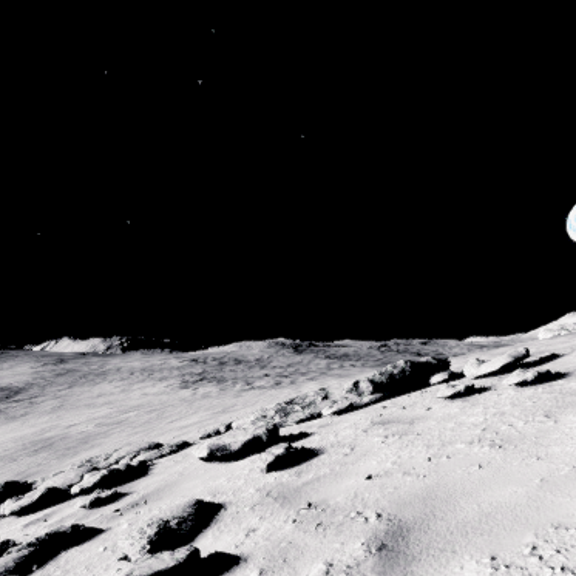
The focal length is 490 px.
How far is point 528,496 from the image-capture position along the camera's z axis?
2.62 meters

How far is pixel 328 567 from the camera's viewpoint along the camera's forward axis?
251 cm

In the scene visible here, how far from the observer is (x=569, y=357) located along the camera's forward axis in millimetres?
6999

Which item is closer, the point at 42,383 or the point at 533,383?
the point at 533,383

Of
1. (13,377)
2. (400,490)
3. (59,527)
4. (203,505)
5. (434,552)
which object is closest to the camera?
(434,552)

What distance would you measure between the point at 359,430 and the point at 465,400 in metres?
1.34

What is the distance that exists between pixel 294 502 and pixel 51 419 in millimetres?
30460

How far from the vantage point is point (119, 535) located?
4.50 meters

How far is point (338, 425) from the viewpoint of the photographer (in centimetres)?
680

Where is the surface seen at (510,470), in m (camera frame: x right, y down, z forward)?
(1.46, 1.22, 3.09)

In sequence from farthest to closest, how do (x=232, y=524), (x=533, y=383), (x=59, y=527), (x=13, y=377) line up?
(x=13, y=377) → (x=533, y=383) → (x=59, y=527) → (x=232, y=524)

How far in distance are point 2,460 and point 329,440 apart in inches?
650

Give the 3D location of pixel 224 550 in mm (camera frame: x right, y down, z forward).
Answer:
(-447, 1867, 3240)

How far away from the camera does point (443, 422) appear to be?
4953mm

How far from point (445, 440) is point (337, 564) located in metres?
2.09

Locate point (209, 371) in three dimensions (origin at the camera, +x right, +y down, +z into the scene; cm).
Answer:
(-963, 1071, 5951)

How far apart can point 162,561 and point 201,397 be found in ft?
87.9

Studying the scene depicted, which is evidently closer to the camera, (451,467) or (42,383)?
(451,467)

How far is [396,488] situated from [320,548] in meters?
0.88

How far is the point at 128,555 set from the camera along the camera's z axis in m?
3.56

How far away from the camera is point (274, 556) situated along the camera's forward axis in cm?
288

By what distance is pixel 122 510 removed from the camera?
555 cm

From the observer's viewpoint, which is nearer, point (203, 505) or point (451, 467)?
point (451, 467)
